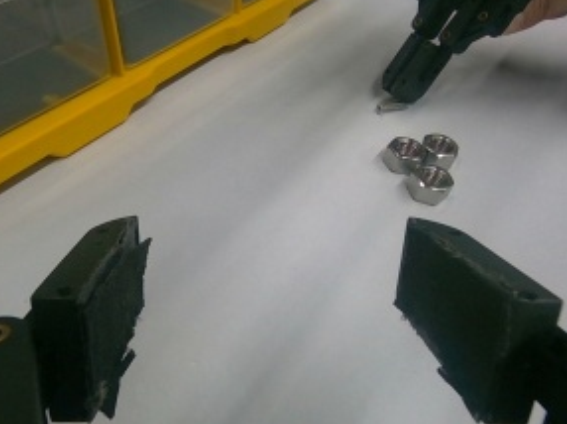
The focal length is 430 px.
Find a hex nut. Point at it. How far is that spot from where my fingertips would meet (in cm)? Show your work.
Where the fingertips would meet: at (270, 248), depth: about 11.4 cm
Hex nut: at (431, 183), depth: about 24.3 cm
Forward = object depth - fingertip depth = 24.3 - 11.4 = 12.9 cm
Right of the fingertips: about 10.2 cm
Down from the fingertips: about -2.9 cm
Distance = sqrt(forward^2 + right^2 + down^2) = sqrt(12.9^2 + 10.2^2 + (-2.9)^2) = 16.7 cm
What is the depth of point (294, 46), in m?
0.356
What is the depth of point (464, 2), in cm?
25.8
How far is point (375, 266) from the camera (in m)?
0.217
